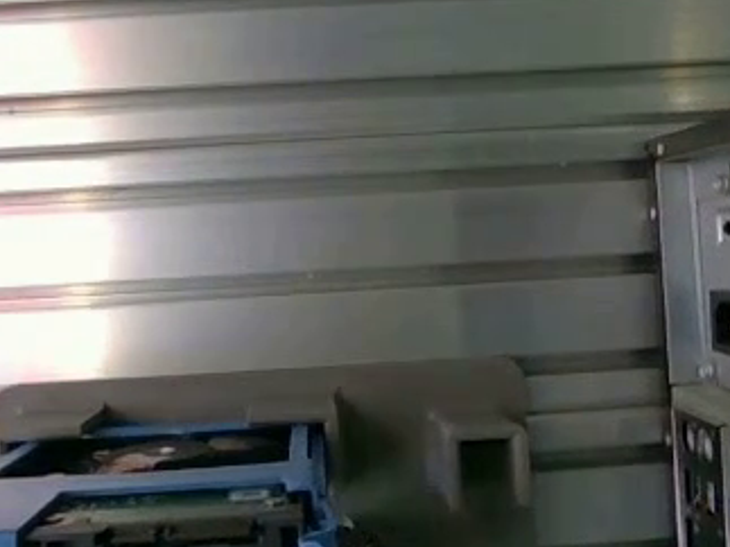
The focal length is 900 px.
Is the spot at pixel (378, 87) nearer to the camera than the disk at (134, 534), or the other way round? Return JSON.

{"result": "disk at (134, 534)"}

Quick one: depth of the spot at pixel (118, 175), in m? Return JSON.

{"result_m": 0.365}

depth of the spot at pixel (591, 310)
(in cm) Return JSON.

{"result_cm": 38.0}

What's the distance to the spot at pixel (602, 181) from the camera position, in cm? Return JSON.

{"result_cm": 37.9}

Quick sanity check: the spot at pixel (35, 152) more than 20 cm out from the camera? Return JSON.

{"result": true}

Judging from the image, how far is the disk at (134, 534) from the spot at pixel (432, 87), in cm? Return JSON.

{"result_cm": 22.6}

